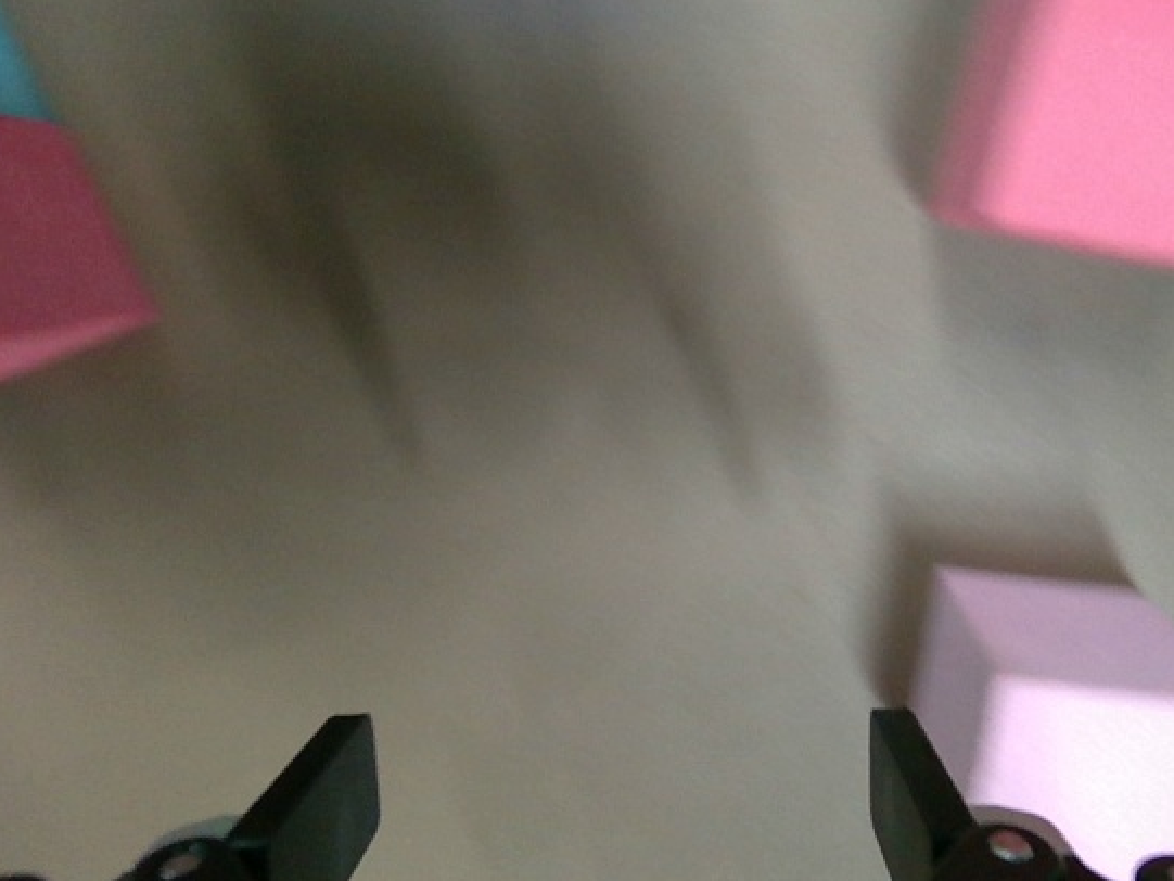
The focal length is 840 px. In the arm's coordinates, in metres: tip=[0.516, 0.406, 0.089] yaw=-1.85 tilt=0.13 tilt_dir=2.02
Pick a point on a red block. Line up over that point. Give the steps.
Red block: pixel (59, 283)
Spot straight below the gripper: (670, 552)
Error right in the image: about -0.160 m
Error up in the image: about 0.083 m
Image right, in the arm's axes = (cos(yaw), sin(yaw)) = (cos(-1.85), sin(-1.85)) = (-0.276, -0.961)
Image up, in the arm's axes = (-sin(yaw), cos(yaw)) = (0.961, -0.276)
Move = error right * image right + error up * image up = -0.160 * (-0.276, -0.961) + 0.083 * (0.961, -0.276) = (0.124, 0.131) m
Goal = tip + move = (0.516, 0.406) + (0.124, 0.131) = (0.640, 0.537) m
Length of the move = sqrt(0.124^2 + 0.131^2) = 0.180 m
Lined up already (within 0.02 m)? 0.180 >= 0.02, so no
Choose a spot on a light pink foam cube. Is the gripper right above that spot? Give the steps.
Light pink foam cube: pixel (1159, 92)
Spot straight below the gripper: (670, 552)
Error right in the image: about 0.103 m
Error up in the image: about 0.119 m
Image right, in the arm's axes = (cos(yaw), sin(yaw)) = (cos(-1.85), sin(-1.85)) = (-0.276, -0.961)
Image up, in the arm's axes = (-sin(yaw), cos(yaw)) = (0.961, -0.276)
Move = error right * image right + error up * image up = 0.103 * (-0.276, -0.961) + 0.119 * (0.961, -0.276) = (0.086, -0.132) m
Goal = tip + move = (0.516, 0.406) + (0.086, -0.132) = (0.602, 0.274) m
Length of the move = sqrt(0.086^2 + (-0.132)^2) = 0.158 m
Lined up (within 0.02 m)? 0.158 >= 0.02, so no
